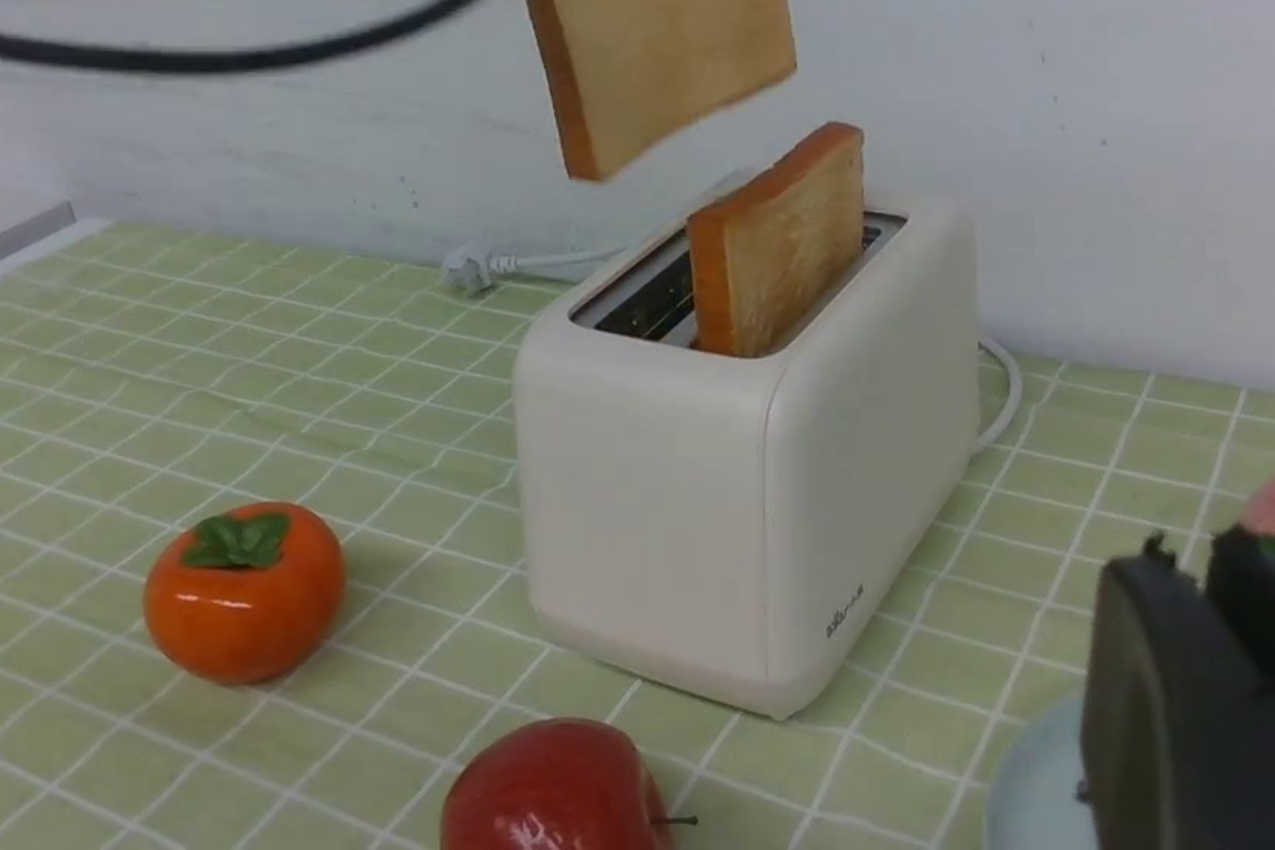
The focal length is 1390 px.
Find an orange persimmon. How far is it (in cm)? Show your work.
Location: (243, 583)
Edges: (175, 663), (319, 518)
Size in the image = √((319 - 175)² + (663 - 518)²) = 204 px
True size ≈ 8.7 cm
Depth = focal length × true size / size in the image = 1390 × 8.7 / 204 = 59.3 cm
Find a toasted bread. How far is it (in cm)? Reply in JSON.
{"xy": [659, 17], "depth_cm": 52.7}
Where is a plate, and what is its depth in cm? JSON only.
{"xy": [1042, 770], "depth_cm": 53.0}
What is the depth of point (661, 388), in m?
0.51
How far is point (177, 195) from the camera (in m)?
1.20
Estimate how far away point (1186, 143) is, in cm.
74.6
